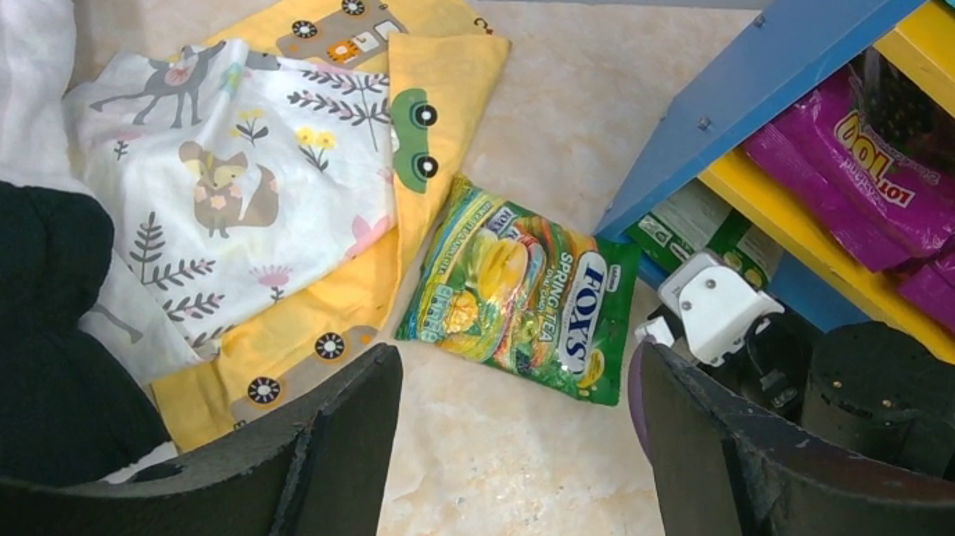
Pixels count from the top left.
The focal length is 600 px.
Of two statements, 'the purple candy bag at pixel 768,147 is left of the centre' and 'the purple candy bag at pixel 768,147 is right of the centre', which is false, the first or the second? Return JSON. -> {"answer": "the first"}
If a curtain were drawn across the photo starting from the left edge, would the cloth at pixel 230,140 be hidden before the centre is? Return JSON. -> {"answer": "yes"}
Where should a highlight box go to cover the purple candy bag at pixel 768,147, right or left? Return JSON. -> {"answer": "right"}
